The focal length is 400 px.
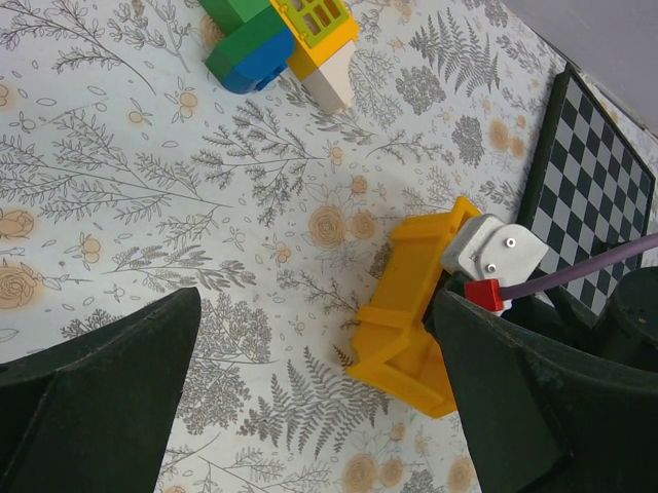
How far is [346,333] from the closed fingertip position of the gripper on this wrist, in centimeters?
23.9

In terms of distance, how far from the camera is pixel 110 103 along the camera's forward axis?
11.09 inches

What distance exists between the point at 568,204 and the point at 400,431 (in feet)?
1.270

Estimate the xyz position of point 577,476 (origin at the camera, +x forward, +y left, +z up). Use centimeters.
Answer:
(7.1, -4.6, -4.0)

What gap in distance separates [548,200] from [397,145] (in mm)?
249

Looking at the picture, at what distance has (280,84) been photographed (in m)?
0.351

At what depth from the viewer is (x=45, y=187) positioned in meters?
0.260

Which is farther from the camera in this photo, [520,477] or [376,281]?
[376,281]

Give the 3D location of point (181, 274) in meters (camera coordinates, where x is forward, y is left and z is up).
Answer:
(0.303, 0.106, -0.019)

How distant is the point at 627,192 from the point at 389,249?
502 mm

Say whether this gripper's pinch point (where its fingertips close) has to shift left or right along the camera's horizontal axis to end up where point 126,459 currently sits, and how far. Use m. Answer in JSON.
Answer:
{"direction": "left", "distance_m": 0.044}

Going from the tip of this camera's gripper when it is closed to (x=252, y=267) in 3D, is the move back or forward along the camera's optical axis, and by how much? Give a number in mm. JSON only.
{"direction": "forward", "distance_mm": 184}

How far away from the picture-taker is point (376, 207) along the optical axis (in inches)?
15.89

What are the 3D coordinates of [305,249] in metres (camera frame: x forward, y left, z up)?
(0.360, 0.014, 0.001)

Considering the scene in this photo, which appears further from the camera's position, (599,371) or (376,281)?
(376,281)

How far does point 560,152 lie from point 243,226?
1.521 ft

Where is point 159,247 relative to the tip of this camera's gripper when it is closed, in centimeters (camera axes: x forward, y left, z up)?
(14.7, 11.7, 2.0)

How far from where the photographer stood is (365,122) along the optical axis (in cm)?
40.0

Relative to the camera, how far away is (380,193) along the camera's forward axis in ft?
1.334

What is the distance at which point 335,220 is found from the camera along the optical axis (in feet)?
1.238

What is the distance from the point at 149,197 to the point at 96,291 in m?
0.075

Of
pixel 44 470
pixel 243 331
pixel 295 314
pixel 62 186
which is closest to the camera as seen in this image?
pixel 44 470

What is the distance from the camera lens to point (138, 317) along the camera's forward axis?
0.108 meters

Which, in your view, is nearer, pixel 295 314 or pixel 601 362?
pixel 601 362

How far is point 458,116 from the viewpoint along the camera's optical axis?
472mm

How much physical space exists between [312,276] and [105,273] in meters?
0.165

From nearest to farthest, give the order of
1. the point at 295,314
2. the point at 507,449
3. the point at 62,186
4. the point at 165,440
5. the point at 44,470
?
the point at 44,470, the point at 507,449, the point at 165,440, the point at 62,186, the point at 295,314
